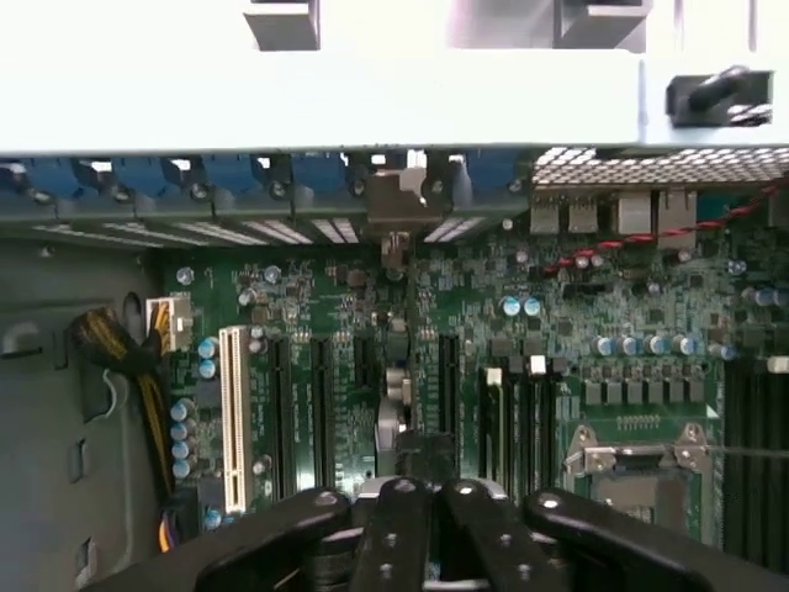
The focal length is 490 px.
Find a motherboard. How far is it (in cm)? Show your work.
Pixel: (560, 348)
Endpoints: (171, 382), (724, 368)
Size in pixels = sqrt((724 - 171)**2 + (382 - 368)**2) = 553 px
Actual size ~ 27.5 cm
Distance = focal length * actual size / size in pixels = 490 * 27.5 / 553 = 24.4 cm
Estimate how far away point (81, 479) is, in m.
0.18
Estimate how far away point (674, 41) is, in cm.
25.5
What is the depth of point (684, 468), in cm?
24.1
